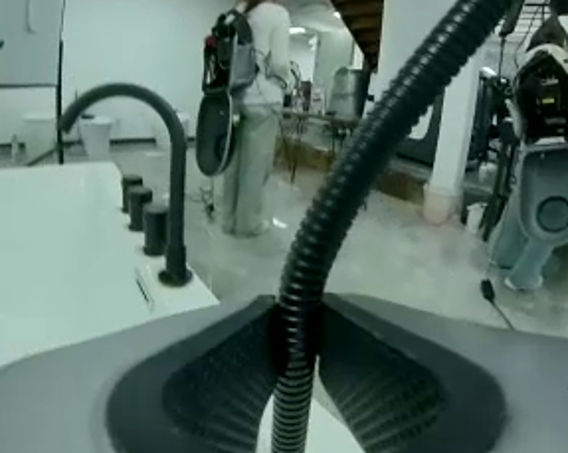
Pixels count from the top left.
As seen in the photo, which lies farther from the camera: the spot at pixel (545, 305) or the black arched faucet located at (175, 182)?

the spot at pixel (545, 305)

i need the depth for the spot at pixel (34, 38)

45.0 inches

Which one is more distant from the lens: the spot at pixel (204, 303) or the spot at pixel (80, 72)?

the spot at pixel (80, 72)

